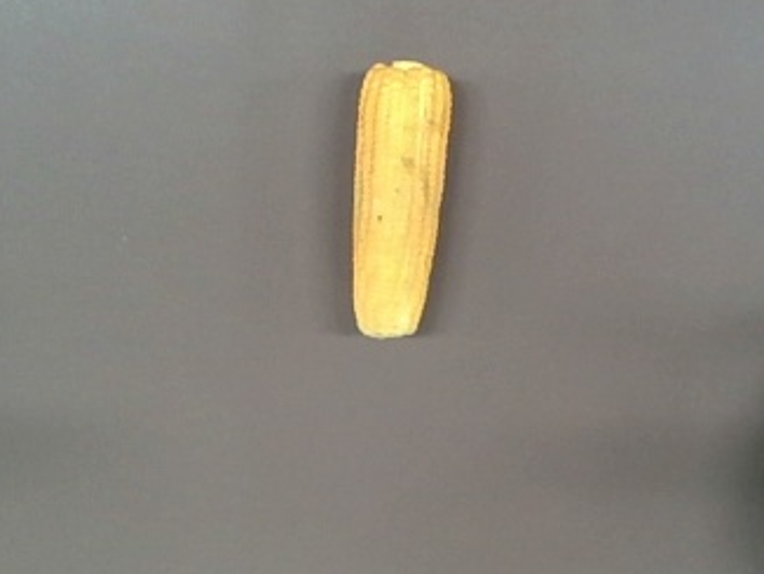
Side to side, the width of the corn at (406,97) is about 4.7 centimeters.
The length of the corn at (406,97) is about 15.3 centimeters.
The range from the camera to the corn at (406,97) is 49.0 centimeters.
